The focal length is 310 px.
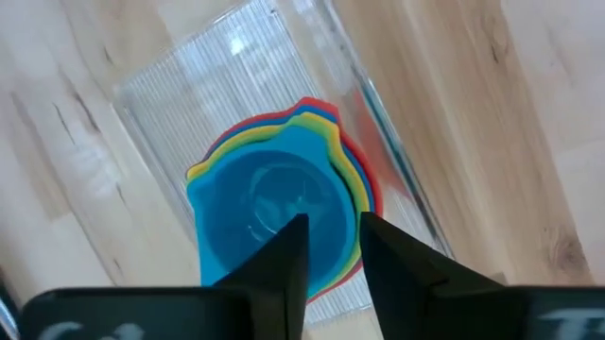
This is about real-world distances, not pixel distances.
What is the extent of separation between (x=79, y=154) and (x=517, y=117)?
281 millimetres

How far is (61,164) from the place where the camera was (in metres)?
0.218

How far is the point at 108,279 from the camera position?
231 mm

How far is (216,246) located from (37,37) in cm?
20.4

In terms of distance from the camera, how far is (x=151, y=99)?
0.198 m

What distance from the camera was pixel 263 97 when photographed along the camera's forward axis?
0.612 ft

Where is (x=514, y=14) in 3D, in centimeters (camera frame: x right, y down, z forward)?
(11.0, -8.3, 15.9)

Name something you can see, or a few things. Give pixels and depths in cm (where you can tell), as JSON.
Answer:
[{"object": "teal cup", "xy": [255, 204], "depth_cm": 12.7}, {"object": "clear basket", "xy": [180, 104]}]

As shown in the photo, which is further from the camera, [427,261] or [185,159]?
[185,159]

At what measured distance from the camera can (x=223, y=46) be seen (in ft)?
0.605

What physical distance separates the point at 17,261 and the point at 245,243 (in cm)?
23.9

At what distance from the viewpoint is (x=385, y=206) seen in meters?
0.188

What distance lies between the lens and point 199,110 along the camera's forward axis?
194mm

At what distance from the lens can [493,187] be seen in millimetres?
176

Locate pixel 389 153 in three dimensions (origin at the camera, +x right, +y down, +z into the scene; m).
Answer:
(0.050, -0.012, 0.182)

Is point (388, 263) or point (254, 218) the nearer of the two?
point (388, 263)

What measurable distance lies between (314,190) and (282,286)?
0.218 feet

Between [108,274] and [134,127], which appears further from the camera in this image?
[108,274]
